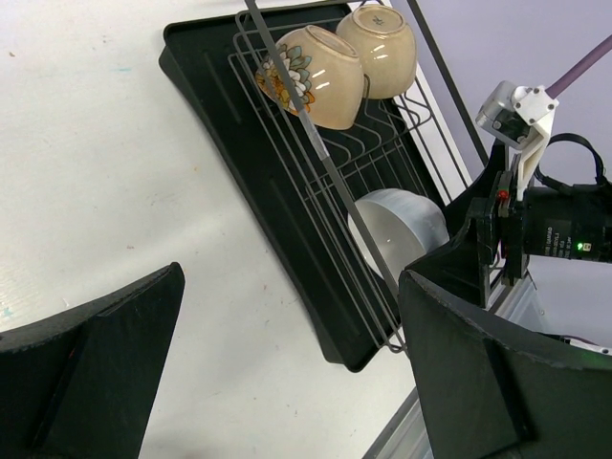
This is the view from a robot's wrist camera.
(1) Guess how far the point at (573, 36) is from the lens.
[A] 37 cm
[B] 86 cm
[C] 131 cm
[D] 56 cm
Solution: D
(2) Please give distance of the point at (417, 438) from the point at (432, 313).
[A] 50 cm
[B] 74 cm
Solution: A
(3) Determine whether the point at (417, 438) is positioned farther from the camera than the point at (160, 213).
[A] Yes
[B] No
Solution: A
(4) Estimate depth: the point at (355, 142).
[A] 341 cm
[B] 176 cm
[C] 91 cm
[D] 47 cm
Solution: D
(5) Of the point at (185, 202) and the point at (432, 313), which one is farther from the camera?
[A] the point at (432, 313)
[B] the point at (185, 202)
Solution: B
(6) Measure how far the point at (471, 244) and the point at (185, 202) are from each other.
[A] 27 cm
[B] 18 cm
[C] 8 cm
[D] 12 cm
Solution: A
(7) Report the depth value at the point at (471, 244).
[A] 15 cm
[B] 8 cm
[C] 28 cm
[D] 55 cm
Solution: C
